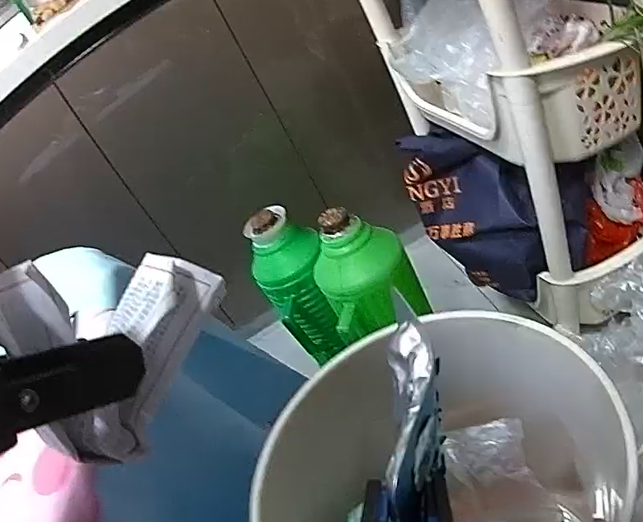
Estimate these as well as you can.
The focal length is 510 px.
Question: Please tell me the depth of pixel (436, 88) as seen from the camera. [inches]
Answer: 27.3 inches

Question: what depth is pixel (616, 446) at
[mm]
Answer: 197 millimeters

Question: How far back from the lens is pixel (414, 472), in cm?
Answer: 10.9 centimeters

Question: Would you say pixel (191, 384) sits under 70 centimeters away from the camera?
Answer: Yes

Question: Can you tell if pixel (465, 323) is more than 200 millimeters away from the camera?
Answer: Yes

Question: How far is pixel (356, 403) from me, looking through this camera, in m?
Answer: 0.308 meters

